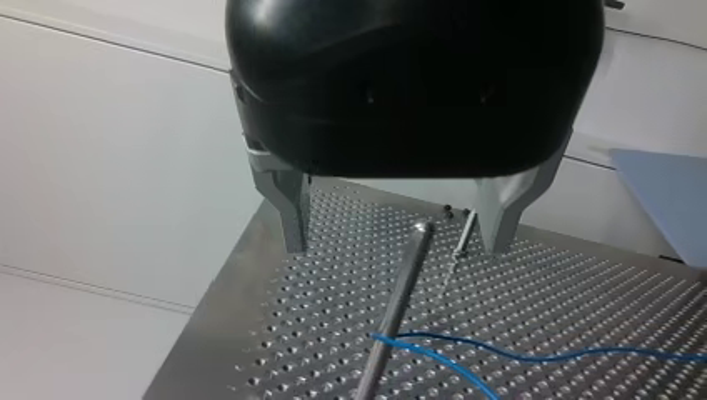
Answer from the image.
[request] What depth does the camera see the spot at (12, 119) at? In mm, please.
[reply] I'd estimate 1210 mm.
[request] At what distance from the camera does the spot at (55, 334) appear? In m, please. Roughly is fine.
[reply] The spot at (55, 334) sits about 1.23 m away.
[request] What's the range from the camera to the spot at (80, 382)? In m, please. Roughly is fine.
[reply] I'd estimate 1.11 m.
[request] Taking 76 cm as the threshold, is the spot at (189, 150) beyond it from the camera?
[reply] Yep
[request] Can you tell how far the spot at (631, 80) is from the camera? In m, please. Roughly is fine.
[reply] 1.27 m or so.
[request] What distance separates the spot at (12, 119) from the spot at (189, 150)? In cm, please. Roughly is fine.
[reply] Looks like 43 cm.
